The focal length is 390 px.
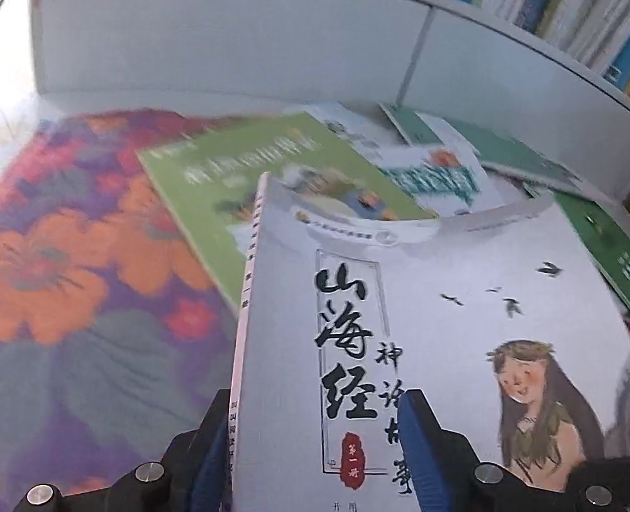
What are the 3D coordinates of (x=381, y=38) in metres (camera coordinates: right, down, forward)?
(0.081, -0.270, 0.418)

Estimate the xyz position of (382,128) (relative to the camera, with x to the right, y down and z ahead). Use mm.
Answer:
(82, -158, 452)

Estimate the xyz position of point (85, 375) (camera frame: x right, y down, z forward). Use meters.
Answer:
(-0.118, 0.058, 0.166)

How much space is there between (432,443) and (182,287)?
0.563 feet

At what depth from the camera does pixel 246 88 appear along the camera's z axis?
1.490ft

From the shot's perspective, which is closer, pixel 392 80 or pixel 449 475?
pixel 449 475

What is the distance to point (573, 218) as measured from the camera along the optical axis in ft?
1.169

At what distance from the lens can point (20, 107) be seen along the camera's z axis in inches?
14.48

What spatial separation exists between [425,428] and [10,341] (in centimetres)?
21.4

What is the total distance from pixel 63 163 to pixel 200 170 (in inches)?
5.06

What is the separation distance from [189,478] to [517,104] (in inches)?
23.13

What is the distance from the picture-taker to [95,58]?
0.388 m

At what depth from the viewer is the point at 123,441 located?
0.485 feet

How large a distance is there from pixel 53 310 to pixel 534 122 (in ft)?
2.047

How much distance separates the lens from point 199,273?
22.9 cm

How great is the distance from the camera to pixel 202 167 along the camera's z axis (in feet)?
0.929

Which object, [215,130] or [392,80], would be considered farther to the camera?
[392,80]

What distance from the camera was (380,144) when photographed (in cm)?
40.5

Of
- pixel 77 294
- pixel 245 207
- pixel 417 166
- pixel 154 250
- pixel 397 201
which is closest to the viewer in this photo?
pixel 77 294

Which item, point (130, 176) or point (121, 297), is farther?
point (130, 176)

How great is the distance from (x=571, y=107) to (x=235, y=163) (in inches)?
20.42

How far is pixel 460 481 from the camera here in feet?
0.244

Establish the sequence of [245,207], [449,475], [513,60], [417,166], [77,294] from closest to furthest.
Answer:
[449,475]
[77,294]
[245,207]
[417,166]
[513,60]
